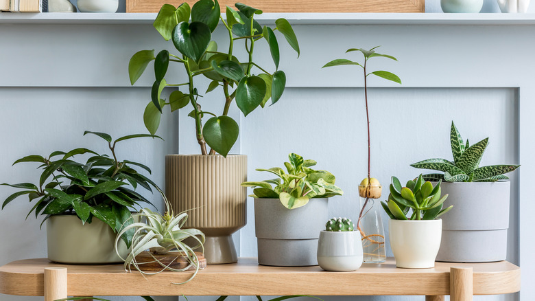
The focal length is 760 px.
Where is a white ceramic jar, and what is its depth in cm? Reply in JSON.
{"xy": [339, 251], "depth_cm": 123.5}
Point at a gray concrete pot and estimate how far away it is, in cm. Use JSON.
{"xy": [475, 222], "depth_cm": 132.9}
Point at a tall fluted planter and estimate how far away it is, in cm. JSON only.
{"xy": [209, 198], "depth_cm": 132.7}
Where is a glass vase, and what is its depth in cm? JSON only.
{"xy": [372, 231], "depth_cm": 137.0}
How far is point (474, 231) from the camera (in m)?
1.33
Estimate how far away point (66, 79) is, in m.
1.50
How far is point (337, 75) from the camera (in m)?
1.51
